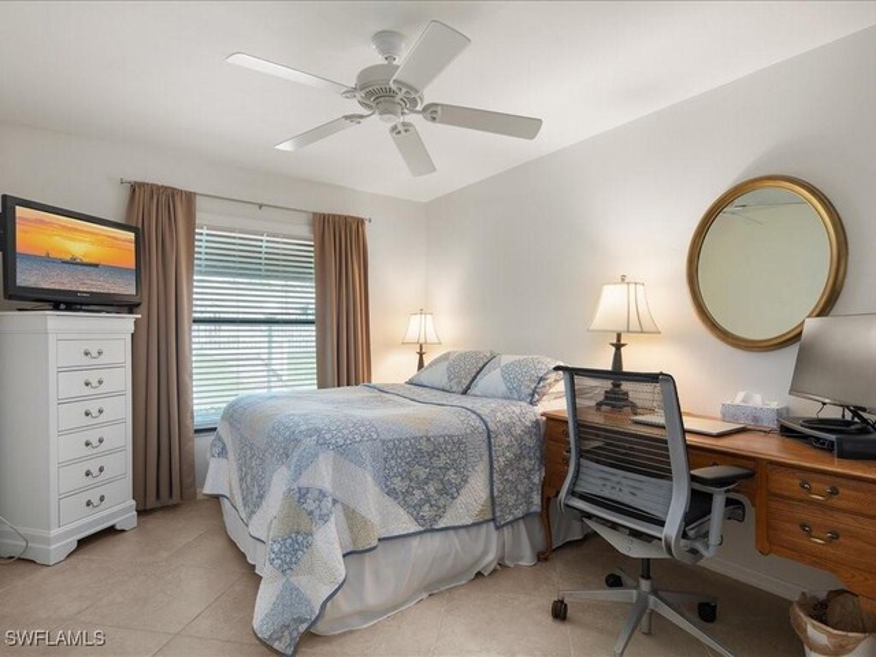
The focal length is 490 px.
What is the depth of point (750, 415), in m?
2.16
